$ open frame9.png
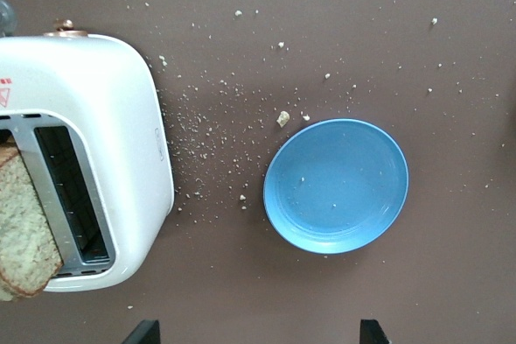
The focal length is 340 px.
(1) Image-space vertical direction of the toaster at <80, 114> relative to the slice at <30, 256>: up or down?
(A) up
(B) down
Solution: A
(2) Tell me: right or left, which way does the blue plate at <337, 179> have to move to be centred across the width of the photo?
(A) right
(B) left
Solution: B
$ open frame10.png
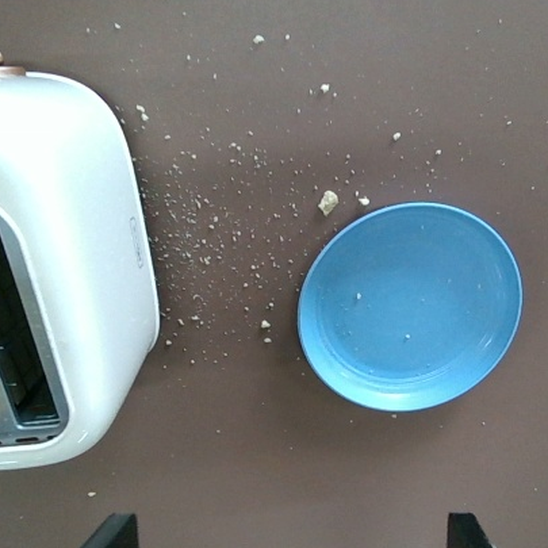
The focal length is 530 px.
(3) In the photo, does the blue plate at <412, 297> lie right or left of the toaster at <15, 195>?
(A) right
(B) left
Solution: A
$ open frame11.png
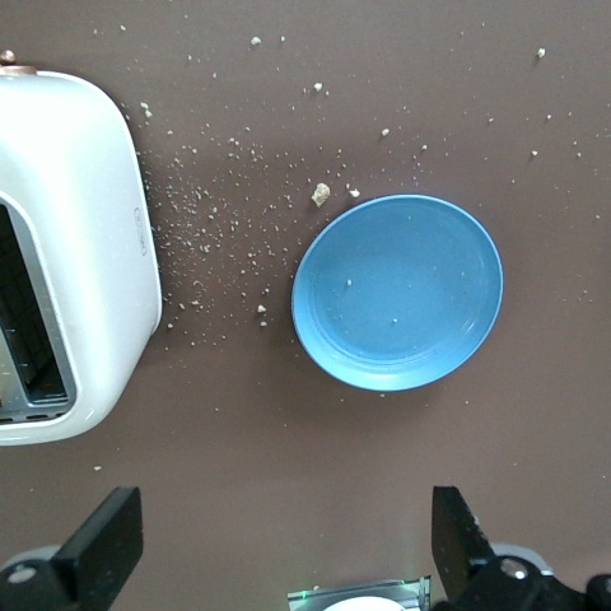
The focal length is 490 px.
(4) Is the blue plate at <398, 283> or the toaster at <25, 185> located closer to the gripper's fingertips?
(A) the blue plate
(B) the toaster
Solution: B
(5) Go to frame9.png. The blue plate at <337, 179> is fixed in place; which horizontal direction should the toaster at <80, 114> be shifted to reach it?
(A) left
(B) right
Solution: B
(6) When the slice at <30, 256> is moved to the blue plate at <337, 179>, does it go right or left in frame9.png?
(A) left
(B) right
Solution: B
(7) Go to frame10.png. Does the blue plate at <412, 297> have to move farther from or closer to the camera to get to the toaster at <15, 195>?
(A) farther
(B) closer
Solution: B
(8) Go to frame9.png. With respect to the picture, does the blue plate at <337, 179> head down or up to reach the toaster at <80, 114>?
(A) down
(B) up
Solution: B
